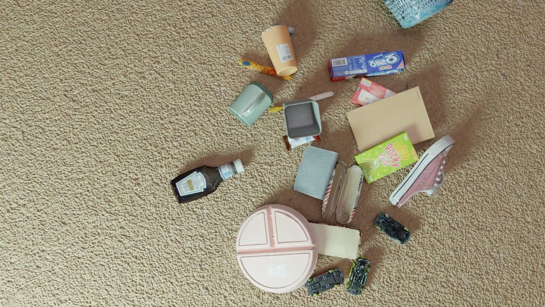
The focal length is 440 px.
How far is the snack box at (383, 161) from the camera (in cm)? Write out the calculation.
Edges: (362, 170), (413, 145)
Actual span ≈ 15.5 cm
Span in pixels = sqrt((413 - 362)^2 + (170 - 145)^2) = 57 px
Depth = focal length * actual span / span in pixels = 440 * 15.5 / 57 = 119.6 cm
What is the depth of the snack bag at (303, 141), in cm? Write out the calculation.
Edges: (286, 146), (319, 135)
Actual span ≈ 9.7 cm
Span in pixels = sqrt((319 - 286)^2 + (146 - 135)^2) = 35 px
Depth = focal length * actual span / span in pixels = 440 * 9.7 / 35 = 121.9 cm
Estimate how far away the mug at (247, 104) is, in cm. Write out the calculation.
Edges: (265, 87), (237, 118)
Actual span ≈ 11.2 cm
Span in pixels = sqrt((265 - 237)^2 + (118 - 87)^2) = 42 px
Depth = focal length * actual span / span in pixels = 440 * 11.2 / 42 = 117.3 cm
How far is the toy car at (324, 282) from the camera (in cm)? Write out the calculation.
Edges: (306, 289), (343, 274)
Actual span ≈ 10.5 cm
Span in pixels = sqrt((343 - 306)^2 + (289 - 274)^2) = 40 px
Depth = focal length * actual span / span in pixels = 440 * 10.5 / 40 = 115.5 cm
